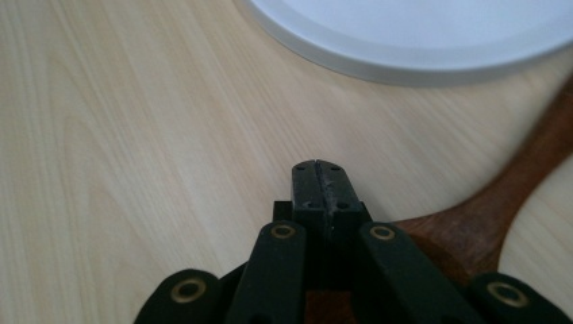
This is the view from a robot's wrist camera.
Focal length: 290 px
**Please determine whether pixel 365,169 is closer to the camera than pixel 246,18. Write 1 for yes and 0 for no.**
1

**Report the depth value at the spoon @ 514,188. Answer in mm. A rough figure will do.**
The spoon @ 514,188 sits about 113 mm away.

**does pixel 115,147 sit further than 60 mm away from the lens
Write 1 for yes and 0 for no.**
1

**Is it pixel 192,305 or pixel 356,64 that's closer to the camera?**
That's pixel 192,305.

**So how far away from us is pixel 129,50 in this picture? Answer in mm. A rough figure will do.**
Depth: 157 mm.

